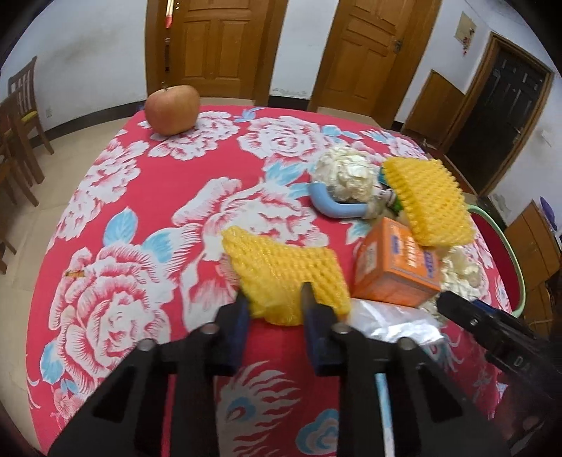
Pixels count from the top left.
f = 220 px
range delta the apple seen at (172, 109) minus the desk seen at (116, 196): 34 mm
range delta the spot at (413, 70) minus the spot at (232, 414): 1230 mm
range delta the spot at (328, 107) minus the spot at (124, 229): 1740 mm
range delta the spot at (311, 227) minus the spot at (396, 321): 69 mm
depth to the spot at (210, 55): 1277 mm
distance between the spot at (396, 321) and the apple seen at (172, 109): 279 mm
